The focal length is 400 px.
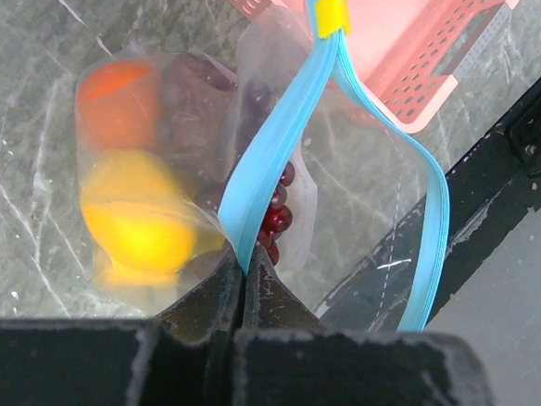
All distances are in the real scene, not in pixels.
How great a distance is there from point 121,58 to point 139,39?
0.86 inches

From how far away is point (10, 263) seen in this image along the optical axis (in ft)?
1.056

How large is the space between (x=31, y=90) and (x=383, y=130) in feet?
1.044

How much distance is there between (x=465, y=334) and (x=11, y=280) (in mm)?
481

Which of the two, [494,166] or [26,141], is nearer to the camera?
[26,141]

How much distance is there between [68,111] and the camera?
1.047 ft

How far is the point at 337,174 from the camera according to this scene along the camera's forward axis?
40.0 centimetres

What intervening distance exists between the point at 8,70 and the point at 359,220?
33.6 centimetres

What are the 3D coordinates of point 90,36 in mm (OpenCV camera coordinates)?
(-144, -133, 316)

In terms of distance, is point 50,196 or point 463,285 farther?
point 463,285

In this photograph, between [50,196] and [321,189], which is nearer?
[50,196]

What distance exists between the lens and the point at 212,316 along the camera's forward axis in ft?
0.269

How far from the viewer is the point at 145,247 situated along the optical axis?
0.240 m

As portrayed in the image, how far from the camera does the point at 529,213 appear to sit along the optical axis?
480mm

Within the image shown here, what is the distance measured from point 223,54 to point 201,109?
60mm

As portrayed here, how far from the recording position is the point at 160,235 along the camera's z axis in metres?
0.241

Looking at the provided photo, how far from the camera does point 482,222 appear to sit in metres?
0.458

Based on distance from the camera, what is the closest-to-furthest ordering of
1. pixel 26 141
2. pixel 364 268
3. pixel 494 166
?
pixel 26 141 → pixel 364 268 → pixel 494 166

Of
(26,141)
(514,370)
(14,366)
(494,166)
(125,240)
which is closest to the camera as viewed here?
(14,366)

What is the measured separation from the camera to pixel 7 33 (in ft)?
0.981

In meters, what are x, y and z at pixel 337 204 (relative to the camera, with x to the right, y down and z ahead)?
(0.068, 0.001, 0.404)

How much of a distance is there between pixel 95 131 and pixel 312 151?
0.635 feet

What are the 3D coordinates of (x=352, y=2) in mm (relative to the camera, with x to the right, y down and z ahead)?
(77, -188, 375)
